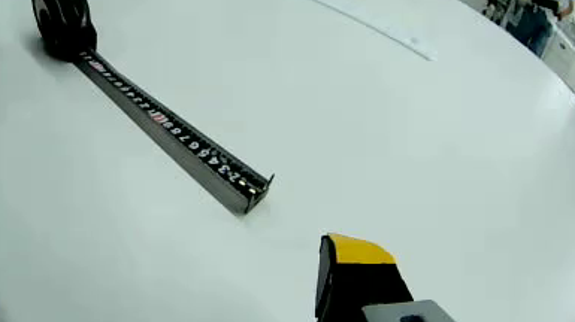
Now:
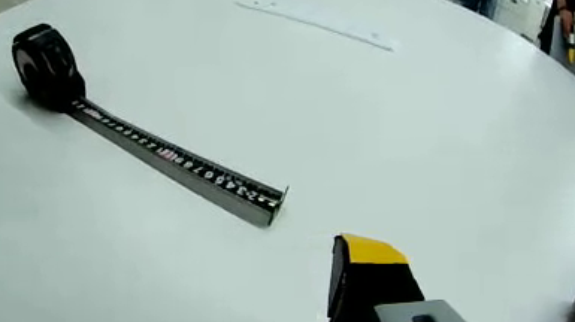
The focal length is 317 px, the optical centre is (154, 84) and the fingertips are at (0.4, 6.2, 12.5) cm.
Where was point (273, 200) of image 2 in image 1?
[255, 187]
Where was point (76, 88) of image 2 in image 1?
[88, 40]
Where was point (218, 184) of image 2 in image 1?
[201, 157]
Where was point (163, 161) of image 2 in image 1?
[152, 123]
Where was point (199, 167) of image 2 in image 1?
[186, 136]
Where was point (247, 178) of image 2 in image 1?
[233, 157]
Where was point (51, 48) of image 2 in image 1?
out of view
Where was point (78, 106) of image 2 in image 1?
[85, 57]
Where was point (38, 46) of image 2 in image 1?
out of view
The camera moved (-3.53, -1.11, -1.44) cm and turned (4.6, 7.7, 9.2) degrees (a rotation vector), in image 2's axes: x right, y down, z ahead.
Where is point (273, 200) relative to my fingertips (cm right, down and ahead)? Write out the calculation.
Same point in image 1: (255, 187)
Lens distortion: too large to triangulate
Depth by eye ≈ 20.5 cm
Right of the camera ≈ 8.5 cm
Down from the camera ≈ 8.3 cm
From the fingertips = (right, down, depth) - fingertips = (8.5, 8.3, 20.5) - (0.4, 6.2, 12.5) = (8.1, 2.1, 8.0) cm
Between the fingers? no
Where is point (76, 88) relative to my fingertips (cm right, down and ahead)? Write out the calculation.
Same point in image 1: (88, 40)
Lens distortion: small
Corrected for the turn = (88, 40) rotated by (-4.6, -7.7, -9.2) degrees = (38, 79)
Parallax in x = 38 - 76 = -38 px
Pixels from centre = 38 - 154 = -116 px
Depth = (focal length * move right - pixels from centre * move ahead) / parallax = (317 * (-3.53) - (-116) * (-1.44)) / (-38) = (-1119.01 - 167.04) / (-38) = -1286.05 / (-38) = 33.8 cm
Right of the camera ≈ -8.5 cm
Down from the camera ≈ 0.5 cm
From the fingertips = (right, down, depth) - fingertips = (-8.5, 0.5, 33.8) - (0.4, 6.2, 12.5) = (-8.9, -5.7, 21.3) cm
Between the fingers? no
